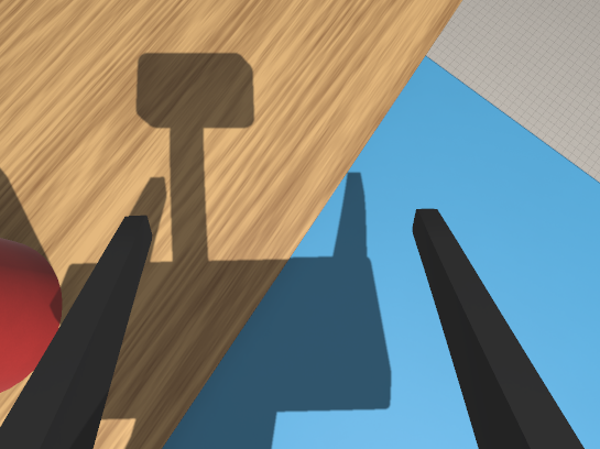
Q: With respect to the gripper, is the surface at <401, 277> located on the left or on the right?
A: right
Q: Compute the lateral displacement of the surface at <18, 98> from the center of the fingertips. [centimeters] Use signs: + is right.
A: -14.5
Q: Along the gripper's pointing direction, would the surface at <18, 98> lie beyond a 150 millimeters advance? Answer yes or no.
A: No
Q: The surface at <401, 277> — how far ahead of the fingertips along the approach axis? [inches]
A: 1.3
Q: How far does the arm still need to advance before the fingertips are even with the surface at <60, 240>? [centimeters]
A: 5.0
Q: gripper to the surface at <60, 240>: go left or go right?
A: left
